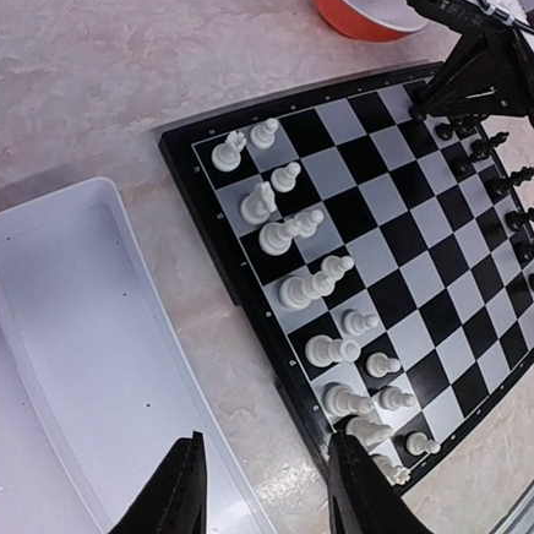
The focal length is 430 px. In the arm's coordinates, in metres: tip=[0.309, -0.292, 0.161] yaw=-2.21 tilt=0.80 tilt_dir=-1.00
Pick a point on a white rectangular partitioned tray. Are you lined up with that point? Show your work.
White rectangular partitioned tray: at (76, 314)
Where the gripper would land if lowered straight down: (175, 402)
Gap right in the picture ≈ -0.057 m
Gap up in the picture ≈ 0.048 m
Picture right, in the arm's axes = (cos(yaw), sin(yaw)) = (cos(-2.21), sin(-2.21)) = (-0.597, -0.803)
Picture up, in the arm's axes = (-sin(yaw), cos(yaw)) = (0.803, -0.597)
Move = gap right × picture right + gap up × picture up = -0.057 × (-0.597, -0.803) + 0.048 × (0.803, -0.597) = (0.073, 0.017) m
Goal = tip + move = (0.309, -0.292) + (0.073, 0.017) = (0.382, -0.275) m
Distance to move = √(0.073² + 0.017²) = 0.075 m
Lined up (within 0.02 m)? 0.075 ≥ 0.02, so no
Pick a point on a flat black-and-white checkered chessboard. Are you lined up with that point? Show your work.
Flat black-and-white checkered chessboard: at (394, 228)
Where the gripper would land if lowered straight down: (175, 402)
Gap right in the picture ≈ 0.146 m
Gap up in the picture ≈ 0.111 m
Picture right, in the arm's axes = (cos(yaw), sin(yaw)) = (cos(-2.21), sin(-2.21)) = (-0.597, -0.803)
Picture up, in the arm's axes = (-sin(yaw), cos(yaw)) = (0.803, -0.597)
Move = gap right × picture right + gap up × picture up = 0.146 × (-0.597, -0.803) + 0.111 × (0.803, -0.597) = (0.002, -0.184) m
Goal = tip + move = (0.309, -0.292) + (0.002, -0.184) = (0.311, -0.476) m
Distance to move = √(0.002² + (-0.184)²) = 0.184 m
Lined up (within 0.02 m)? 0.184 ≥ 0.02, so no
